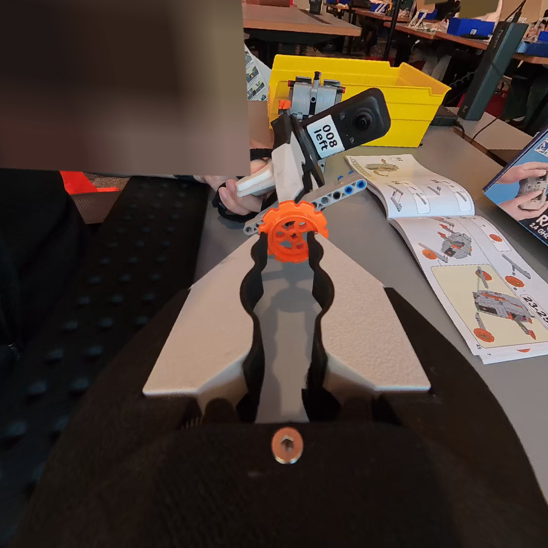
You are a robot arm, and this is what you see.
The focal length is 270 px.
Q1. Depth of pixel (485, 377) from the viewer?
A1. about 19.8 cm

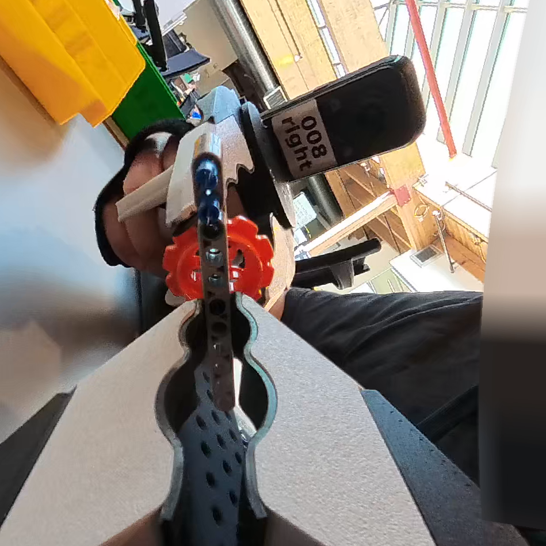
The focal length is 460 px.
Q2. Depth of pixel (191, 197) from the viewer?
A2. about 15.9 cm

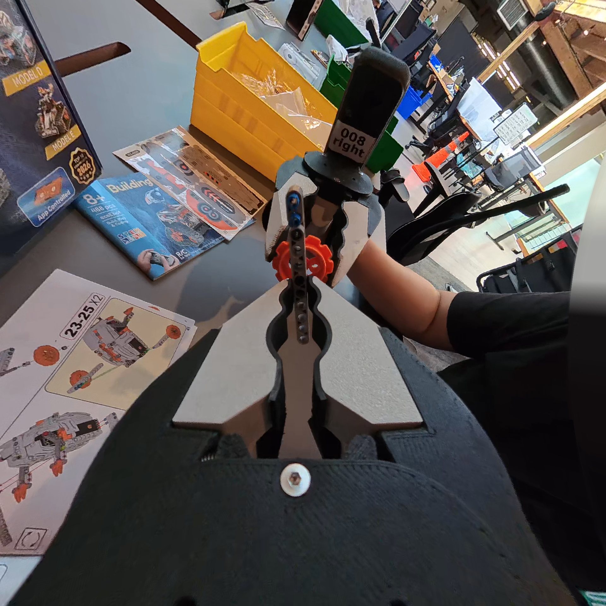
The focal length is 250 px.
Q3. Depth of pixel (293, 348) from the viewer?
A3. about 33.2 cm

